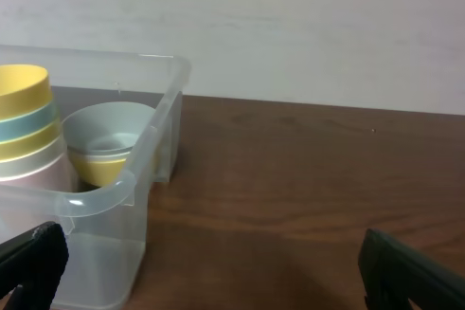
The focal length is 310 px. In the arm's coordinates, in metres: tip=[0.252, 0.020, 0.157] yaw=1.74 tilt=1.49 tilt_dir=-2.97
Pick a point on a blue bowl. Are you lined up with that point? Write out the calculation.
Blue bowl: pixel (4, 130)
Where the gripper would land if lowered vertically: below the picture
Error right in the picture ≈ -0.148 m
Error up in the picture ≈ 0.127 m
Picture right, in the arm's axes = (cos(yaw), sin(yaw)) = (cos(1.74), sin(1.74)) = (-0.168, 0.986)
Picture up, in the arm's axes = (-sin(yaw), cos(yaw)) = (-0.986, -0.168)
Move = error right × picture right + error up × picture up = -0.148 × (-0.168, 0.986) + 0.127 × (-0.986, -0.168) = (-0.100, -0.167) m
Goal = tip + move = (0.252, 0.020) + (-0.100, -0.167) = (0.152, -0.147) m
Length of the move = √((-0.100)² + (-0.167)²) = 0.195 m
Lined up (within 0.02 m)? 0.195 ≥ 0.02, so no
